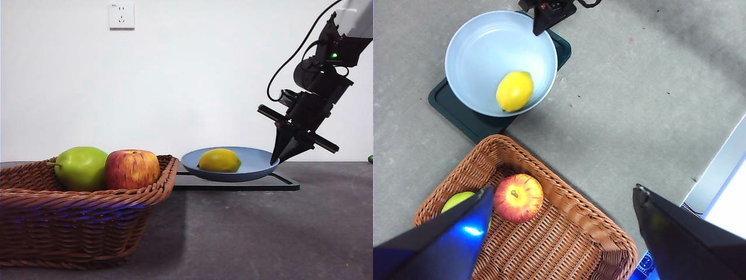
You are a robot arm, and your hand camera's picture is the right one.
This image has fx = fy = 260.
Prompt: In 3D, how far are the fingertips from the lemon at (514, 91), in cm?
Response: approximately 35.0 centimeters

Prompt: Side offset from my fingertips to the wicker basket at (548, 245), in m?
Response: left by 0.025 meters

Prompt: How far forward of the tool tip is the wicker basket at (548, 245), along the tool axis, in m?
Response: approximately 0.226 meters

